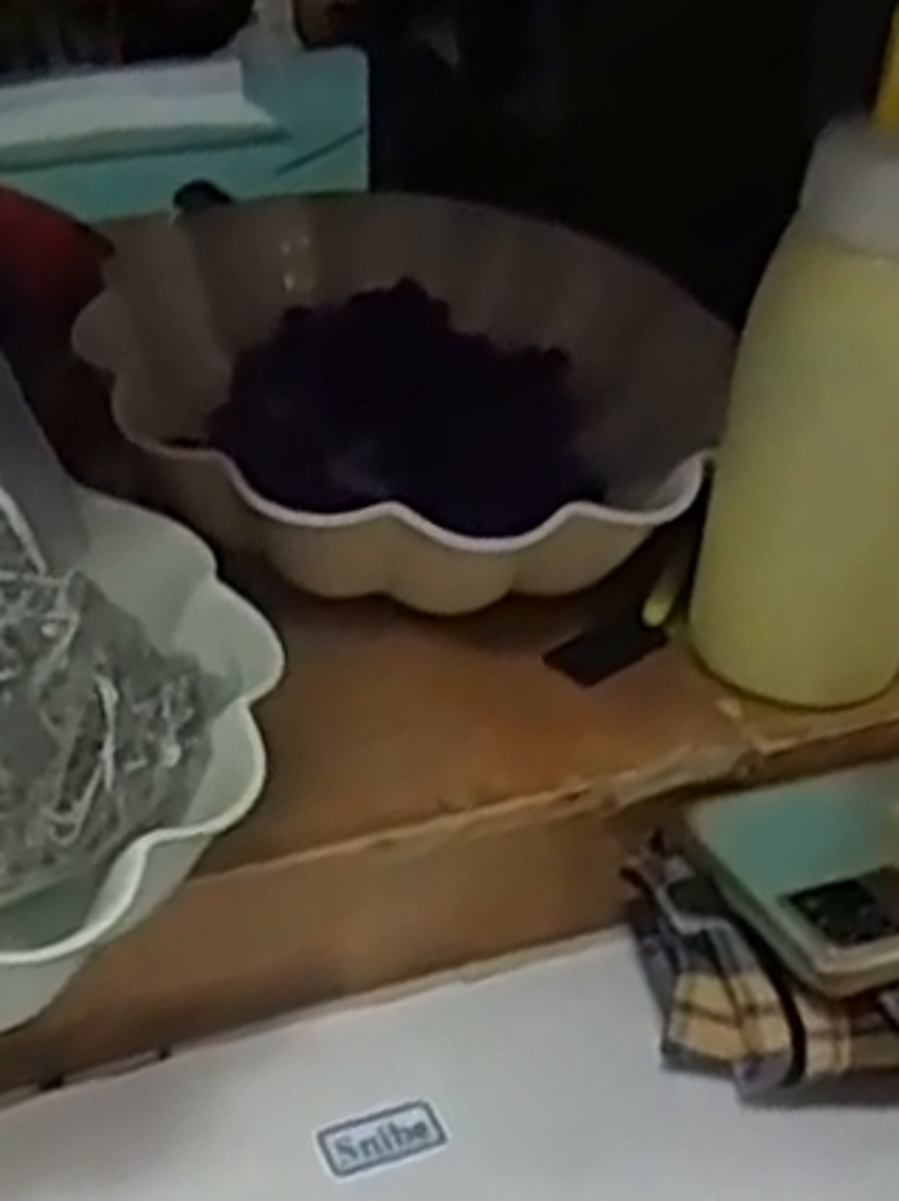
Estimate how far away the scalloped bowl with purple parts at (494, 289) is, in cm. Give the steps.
Opposite edges: (72, 343), (717, 440)
Physical size ~ 22.4 cm
Size in pixels = sqrt((717 - 72)**2 + (440 - 343)**2) = 652 px
Focal length ~ 1840 px
Distance = focal length * physical size / size in pixels = 1840 * 22.4 / 652 = 63.2 cm
